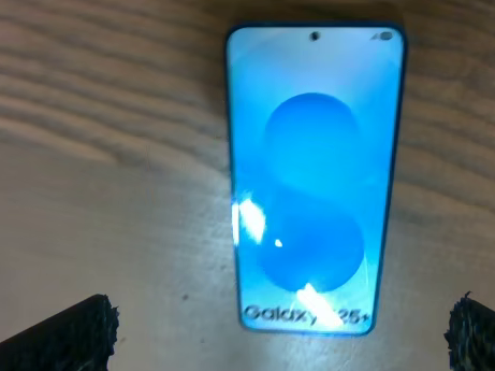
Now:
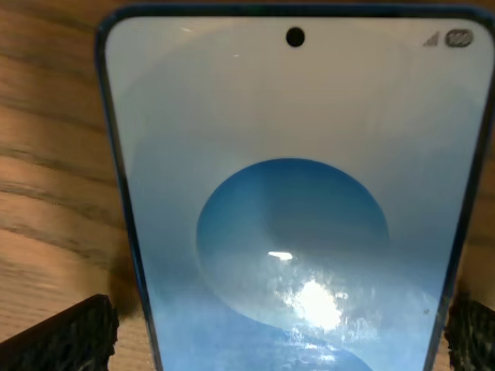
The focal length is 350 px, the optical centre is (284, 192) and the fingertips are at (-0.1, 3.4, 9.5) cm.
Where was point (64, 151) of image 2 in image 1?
[196, 95]
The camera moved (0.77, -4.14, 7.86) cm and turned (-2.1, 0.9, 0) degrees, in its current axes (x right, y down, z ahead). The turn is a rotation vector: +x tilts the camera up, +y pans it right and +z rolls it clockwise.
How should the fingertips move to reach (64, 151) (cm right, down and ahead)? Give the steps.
Same point in image 1: (196, 95)
Lens distortion: small
With the camera's turn undone = (196, 95) rotated by (2.1, -0.9, 0) degrees = (189, 81)
Shift in x = 189 - 64 = 125 px
Pixels from centre = 189 - 284 = -95 px
Depth = (focal length · move right - pixels from centre · move ahead) / shift = (350 · 0.77 - (-95) · 7.86) / 125 = (269.5 - (-746.7)) / 125 = 1016.2 / 125 = 8.1 cm
Right of the camera = (x - centre x) · depth / focal length = (64 - 284) · 8.1 / 350 = -5.1 cm
Down from the camera = (y - centre y) · depth / focal length = (151 - 192) · 8.1 / 350 = -0.9 cm
Offset = (right, down, depth) - fingertips = (-5.1, -0.9, 8.1) - (-0.1, 3.4, 9.5) = (-5.0, -4.3, -1.4) cm
Between the fingers? no
